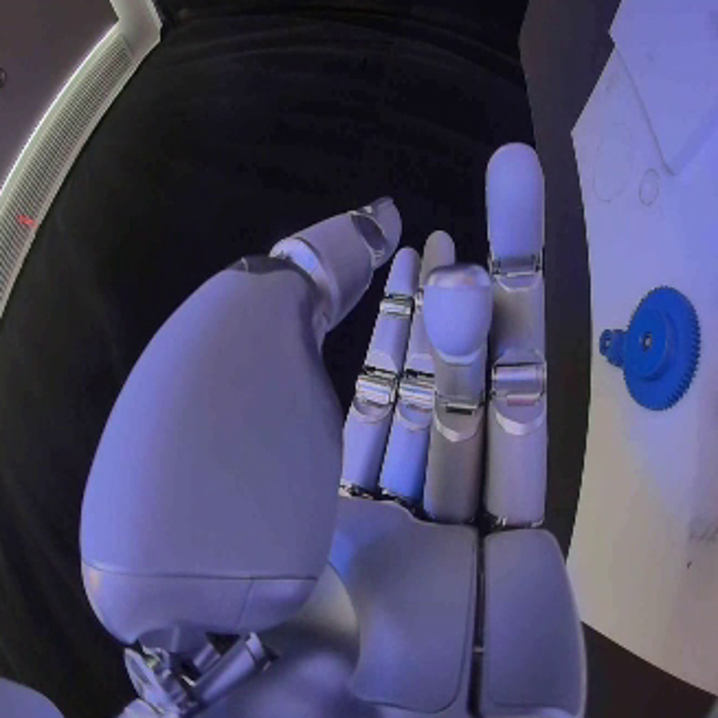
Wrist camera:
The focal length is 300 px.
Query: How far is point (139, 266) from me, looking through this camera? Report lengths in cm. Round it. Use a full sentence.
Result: From the lens, point (139, 266) is about 59 cm away.
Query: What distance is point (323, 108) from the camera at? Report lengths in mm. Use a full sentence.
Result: Measured from the camera, point (323, 108) is 641 mm away.
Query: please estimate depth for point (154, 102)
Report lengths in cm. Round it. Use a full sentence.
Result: The depth of point (154, 102) is 72 cm.
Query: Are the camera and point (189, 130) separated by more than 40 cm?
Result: yep
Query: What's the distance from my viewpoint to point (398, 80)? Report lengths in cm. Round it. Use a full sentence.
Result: Seen from the camera, point (398, 80) lies at a depth of 65 cm.
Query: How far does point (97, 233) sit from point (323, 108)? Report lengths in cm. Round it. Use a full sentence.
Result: Between point (323, 108) and point (97, 233), the distance is 72 cm.
